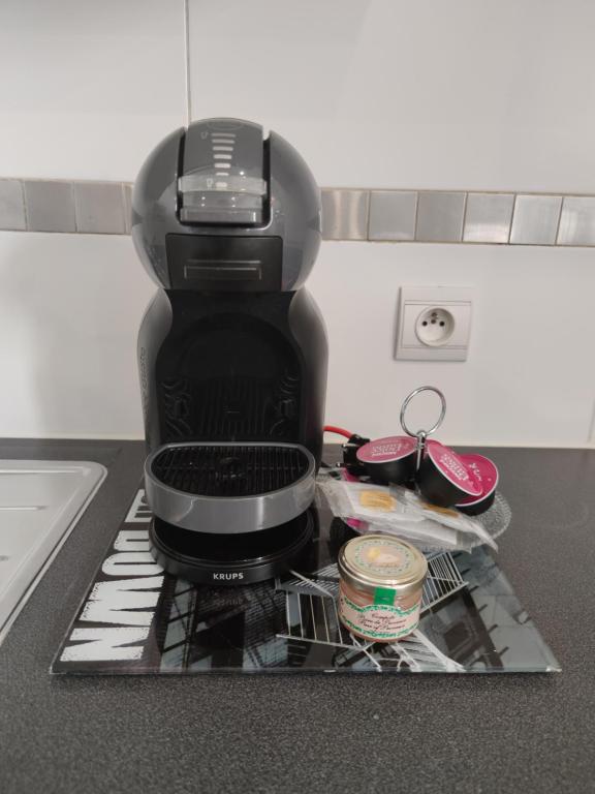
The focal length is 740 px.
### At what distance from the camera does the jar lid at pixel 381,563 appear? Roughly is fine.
51 cm.

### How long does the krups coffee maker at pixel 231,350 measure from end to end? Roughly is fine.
35 cm.

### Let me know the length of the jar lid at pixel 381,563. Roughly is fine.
6 cm.

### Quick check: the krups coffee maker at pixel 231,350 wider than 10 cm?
Yes.

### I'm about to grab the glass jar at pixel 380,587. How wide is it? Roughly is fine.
6 cm.

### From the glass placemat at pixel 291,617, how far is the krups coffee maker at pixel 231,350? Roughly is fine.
21 cm.

